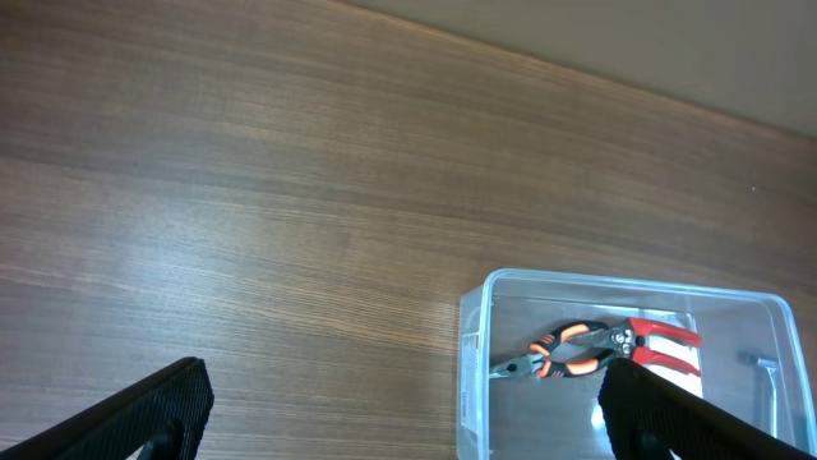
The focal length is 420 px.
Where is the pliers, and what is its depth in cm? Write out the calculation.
Pixel: (619, 339)
Endpoints: (595, 321), (595, 371)
Apparent size = 371 - 321 = 50 px
True size ≈ 5.1 cm
Depth = focal length * true size / apparent size = 420 * 5.1 / 50 = 42.8 cm
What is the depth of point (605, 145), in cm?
52.0
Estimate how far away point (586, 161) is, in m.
0.51
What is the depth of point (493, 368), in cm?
41.2
